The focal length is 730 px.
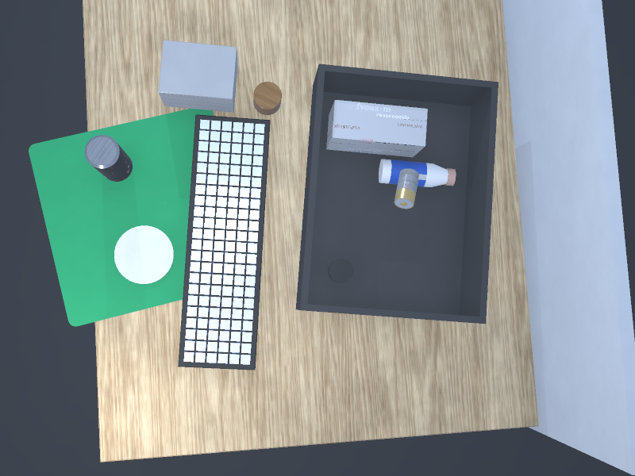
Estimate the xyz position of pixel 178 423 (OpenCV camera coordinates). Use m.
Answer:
(-0.234, 0.313, 1.238)

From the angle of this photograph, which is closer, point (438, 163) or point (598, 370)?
point (598, 370)

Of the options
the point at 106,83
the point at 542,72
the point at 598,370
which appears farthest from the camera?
the point at 106,83

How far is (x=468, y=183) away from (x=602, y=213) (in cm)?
31.9

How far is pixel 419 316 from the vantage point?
116.9 centimetres

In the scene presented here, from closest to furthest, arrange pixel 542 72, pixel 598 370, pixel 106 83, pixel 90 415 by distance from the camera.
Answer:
pixel 598 370
pixel 542 72
pixel 106 83
pixel 90 415

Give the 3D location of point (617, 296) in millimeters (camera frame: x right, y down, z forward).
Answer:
(407, 79, 992)

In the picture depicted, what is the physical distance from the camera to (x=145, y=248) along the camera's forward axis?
1252 millimetres

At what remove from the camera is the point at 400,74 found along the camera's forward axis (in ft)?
3.936

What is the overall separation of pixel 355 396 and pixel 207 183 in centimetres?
44.7

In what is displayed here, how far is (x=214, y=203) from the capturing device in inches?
49.45

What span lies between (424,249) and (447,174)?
0.450ft

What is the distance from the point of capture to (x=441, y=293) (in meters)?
1.294

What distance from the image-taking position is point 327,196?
1290 millimetres

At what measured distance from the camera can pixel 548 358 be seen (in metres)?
1.234

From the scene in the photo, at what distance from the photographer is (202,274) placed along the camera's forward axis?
124.4cm

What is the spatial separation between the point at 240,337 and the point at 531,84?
2.144ft

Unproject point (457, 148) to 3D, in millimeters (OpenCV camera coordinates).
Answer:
(252, -161, 1319)

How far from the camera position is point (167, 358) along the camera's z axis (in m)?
1.245

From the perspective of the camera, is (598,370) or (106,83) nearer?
(598,370)

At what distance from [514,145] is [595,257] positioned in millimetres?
350

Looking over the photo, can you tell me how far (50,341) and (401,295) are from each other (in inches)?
39.67

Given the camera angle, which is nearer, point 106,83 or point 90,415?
point 106,83
